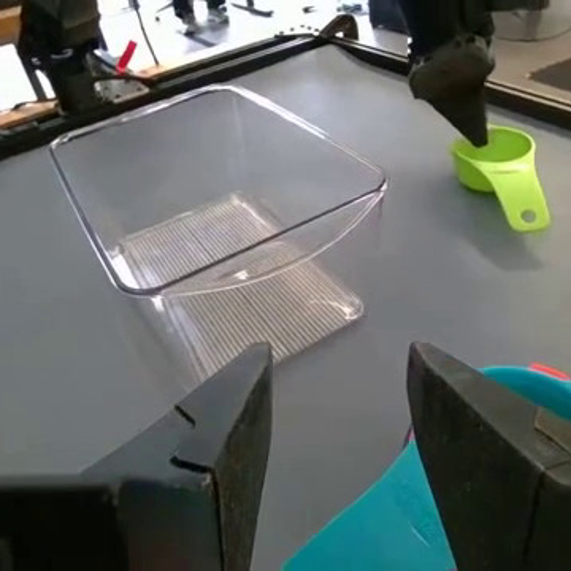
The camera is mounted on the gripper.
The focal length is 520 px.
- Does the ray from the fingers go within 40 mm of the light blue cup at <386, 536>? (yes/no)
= no
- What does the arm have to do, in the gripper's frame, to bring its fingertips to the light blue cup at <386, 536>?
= 18 mm right; 90 mm down; 44 mm forward
